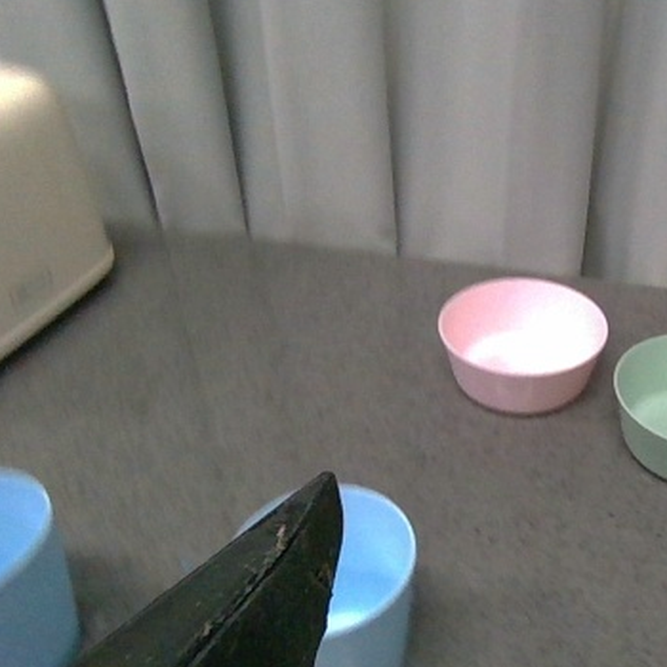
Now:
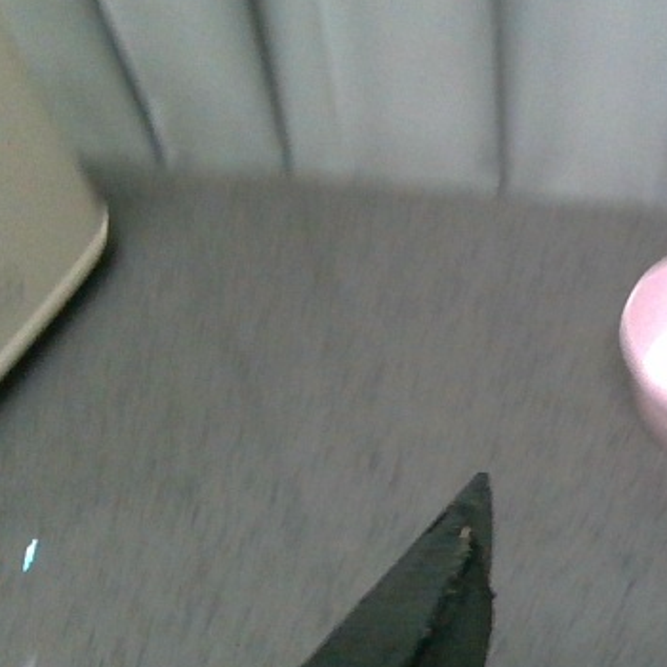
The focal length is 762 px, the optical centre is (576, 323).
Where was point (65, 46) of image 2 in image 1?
[103, 139]
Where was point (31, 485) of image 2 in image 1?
[37, 399]
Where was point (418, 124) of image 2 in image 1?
[338, 202]
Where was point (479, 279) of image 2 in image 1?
[367, 303]
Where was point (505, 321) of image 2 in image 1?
[379, 327]
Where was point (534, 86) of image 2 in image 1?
[419, 179]
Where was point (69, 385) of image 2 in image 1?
[70, 348]
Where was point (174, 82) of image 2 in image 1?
[173, 166]
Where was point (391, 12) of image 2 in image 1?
[321, 125]
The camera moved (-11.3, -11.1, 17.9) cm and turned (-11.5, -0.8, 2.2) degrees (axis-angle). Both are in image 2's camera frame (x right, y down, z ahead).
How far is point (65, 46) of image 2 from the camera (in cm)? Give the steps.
In image 1: (103, 139)
Lens distortion: too large to triangulate
Depth ≈ 44.9 cm
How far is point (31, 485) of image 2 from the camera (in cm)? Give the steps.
In image 1: (37, 399)
Lens distortion: too large to triangulate
Depth ≈ 34.1 cm
